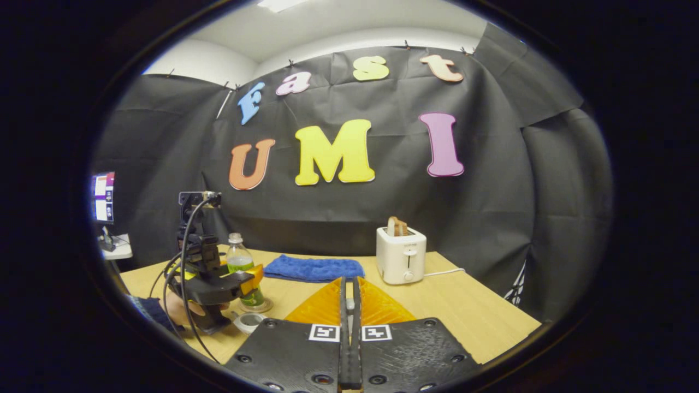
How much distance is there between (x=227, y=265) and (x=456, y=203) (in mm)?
729

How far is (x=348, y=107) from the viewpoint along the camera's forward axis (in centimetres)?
72.7

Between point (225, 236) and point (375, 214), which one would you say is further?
point (225, 236)

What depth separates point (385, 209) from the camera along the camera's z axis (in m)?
0.651

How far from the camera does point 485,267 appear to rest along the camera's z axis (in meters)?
0.518

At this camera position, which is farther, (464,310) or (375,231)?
(375,231)

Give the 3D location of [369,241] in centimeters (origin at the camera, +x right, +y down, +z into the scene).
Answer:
(7.0, 18.4, 67.5)

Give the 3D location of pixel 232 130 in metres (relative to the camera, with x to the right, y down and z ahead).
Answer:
(-0.778, -0.517, 0.873)

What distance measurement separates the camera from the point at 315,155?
2.397 feet

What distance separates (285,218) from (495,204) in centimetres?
87.4

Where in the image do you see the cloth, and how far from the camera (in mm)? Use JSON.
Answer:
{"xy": [314, 268], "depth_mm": 546}

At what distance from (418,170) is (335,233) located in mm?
426

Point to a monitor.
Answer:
(102, 196)

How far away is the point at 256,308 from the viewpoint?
0.946 feet

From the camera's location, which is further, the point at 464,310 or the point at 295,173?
the point at 295,173

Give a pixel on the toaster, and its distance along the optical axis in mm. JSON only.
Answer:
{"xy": [401, 255], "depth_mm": 424}

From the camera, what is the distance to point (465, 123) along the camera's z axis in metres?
0.545

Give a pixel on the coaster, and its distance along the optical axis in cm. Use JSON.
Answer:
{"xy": [261, 307], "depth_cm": 29.6}

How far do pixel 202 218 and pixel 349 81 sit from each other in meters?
1.257

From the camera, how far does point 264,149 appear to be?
788mm

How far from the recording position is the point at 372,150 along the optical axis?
674mm
